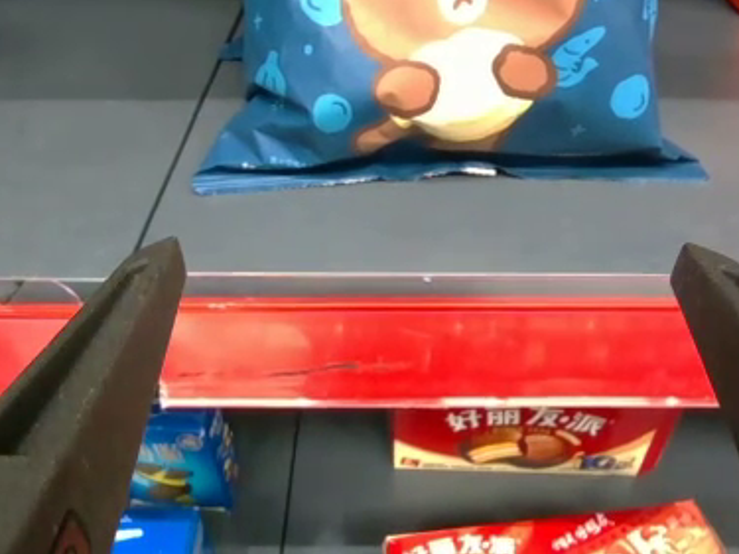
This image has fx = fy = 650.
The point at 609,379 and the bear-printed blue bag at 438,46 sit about 13 cm from each other.
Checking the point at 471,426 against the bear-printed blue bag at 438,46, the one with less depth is the bear-printed blue bag at 438,46.
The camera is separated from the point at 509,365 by 22 cm.
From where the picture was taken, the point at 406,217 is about 25 cm away.
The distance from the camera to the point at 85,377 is 9 cm.
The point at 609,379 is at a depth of 22 cm.
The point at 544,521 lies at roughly 47 cm from the camera.
